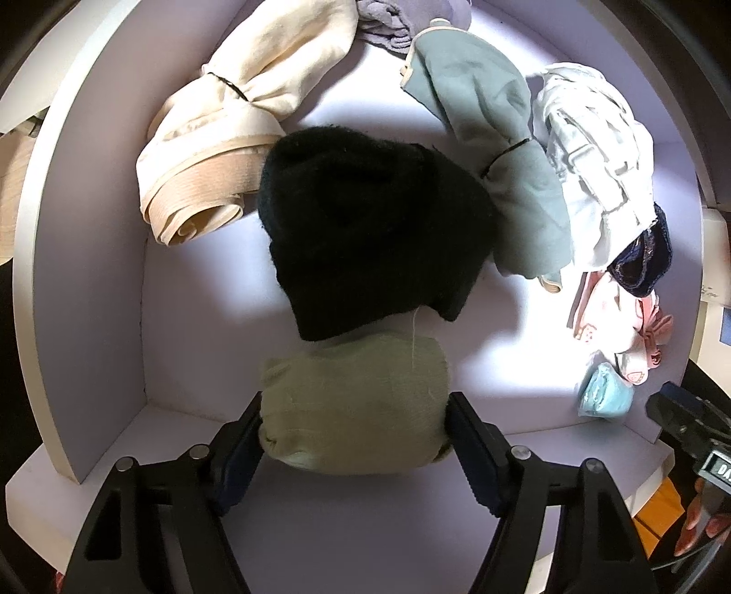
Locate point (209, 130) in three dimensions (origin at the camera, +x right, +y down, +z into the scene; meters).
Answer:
(-0.076, -0.093, 0.107)

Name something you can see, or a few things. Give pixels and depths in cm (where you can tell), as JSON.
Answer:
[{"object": "grey-green tied cloth", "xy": [502, 151], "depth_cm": 14.1}, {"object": "cream rolled garment", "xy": [219, 151]}, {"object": "white crumpled garment", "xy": [589, 160]}]

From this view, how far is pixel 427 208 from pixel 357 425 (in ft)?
0.32

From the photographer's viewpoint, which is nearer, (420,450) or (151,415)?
(420,450)

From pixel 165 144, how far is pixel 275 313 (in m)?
0.14

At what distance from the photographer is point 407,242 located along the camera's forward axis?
128mm

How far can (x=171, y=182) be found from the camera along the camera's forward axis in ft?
0.34

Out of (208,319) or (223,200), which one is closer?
(223,200)

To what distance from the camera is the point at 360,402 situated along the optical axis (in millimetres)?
100

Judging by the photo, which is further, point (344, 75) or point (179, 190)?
point (344, 75)

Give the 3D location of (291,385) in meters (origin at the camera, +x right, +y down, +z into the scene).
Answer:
(-0.026, 0.027, 0.103)

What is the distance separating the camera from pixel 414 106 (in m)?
0.17

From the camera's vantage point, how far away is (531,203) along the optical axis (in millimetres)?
134

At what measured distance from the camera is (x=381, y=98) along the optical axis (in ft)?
0.54

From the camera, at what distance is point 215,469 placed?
0.208ft

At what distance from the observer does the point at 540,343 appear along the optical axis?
0.799ft

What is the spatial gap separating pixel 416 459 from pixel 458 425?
2.3cm
